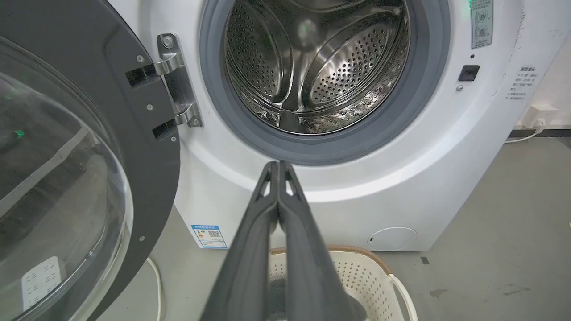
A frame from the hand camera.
From the viewpoint of this photo, the spot at (353,181) is 430 mm away.
From the lens, the white washing machine at (356,187) is about 434 mm away.
The camera sees the spot at (122,150) at a depth of 260 mm.
The steel drum at (317,67) has a depth from the camera of 402 mm.
The spot at (96,89) has a depth from the camera of 223 mm.
For the spot at (442,109) versus the spot at (67,194), closer to the camera is the spot at (67,194).
